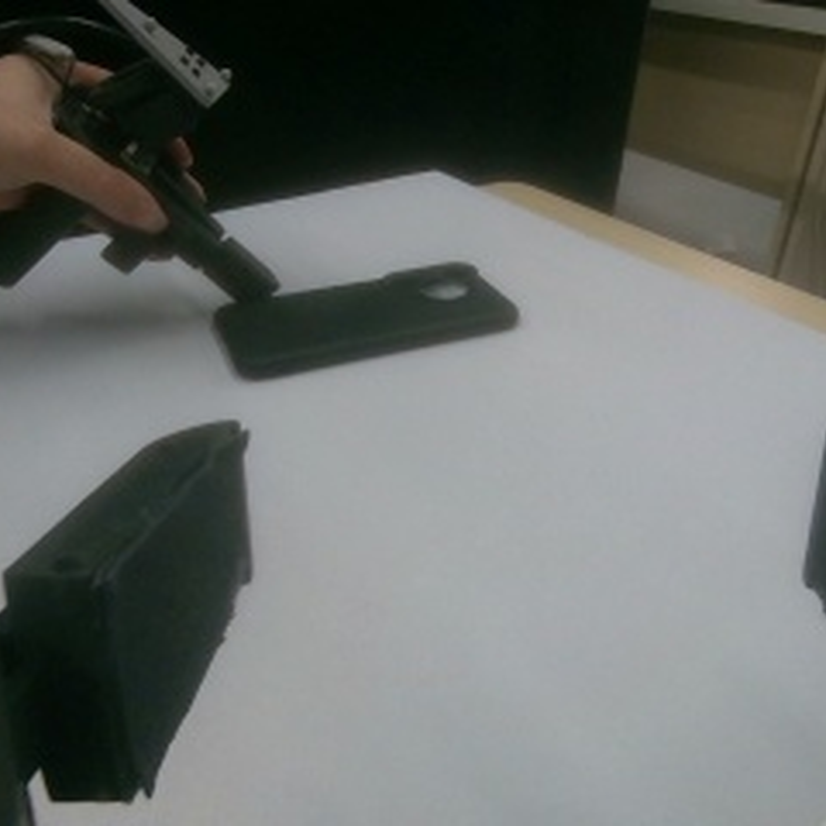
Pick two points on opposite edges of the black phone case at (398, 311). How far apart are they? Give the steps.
Physical size ≈ 16.2 cm
Edge pixels: (226, 345), (496, 292)
Size in the image = √((496 − 226)² + (345 − 292)²) = 275 px
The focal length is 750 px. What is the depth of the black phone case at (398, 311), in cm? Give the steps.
Distance from the camera = focal length × physical size / size in the image = 750 × 16.2 / 275 = 44.2 cm
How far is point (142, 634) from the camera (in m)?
0.067
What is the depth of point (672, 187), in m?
2.465
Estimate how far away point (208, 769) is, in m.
0.208
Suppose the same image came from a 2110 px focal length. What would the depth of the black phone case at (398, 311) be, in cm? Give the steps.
Distance from the camera = focal length × physical size / size in the image = 2110 × 16.2 / 275 = 124.3 cm
